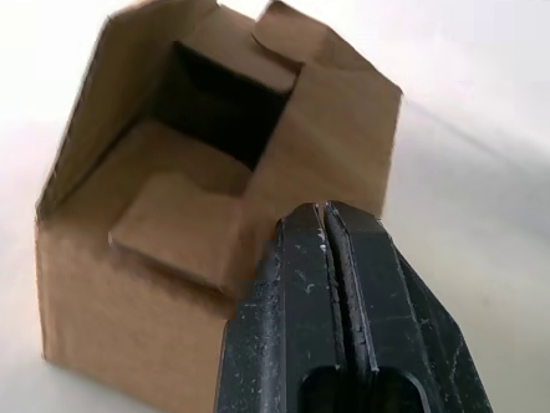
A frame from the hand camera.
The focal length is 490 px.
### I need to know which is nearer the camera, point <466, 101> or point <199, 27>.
point <199, 27>

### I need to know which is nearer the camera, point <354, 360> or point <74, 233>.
point <354, 360>

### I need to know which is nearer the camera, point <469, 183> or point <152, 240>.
point <152, 240>

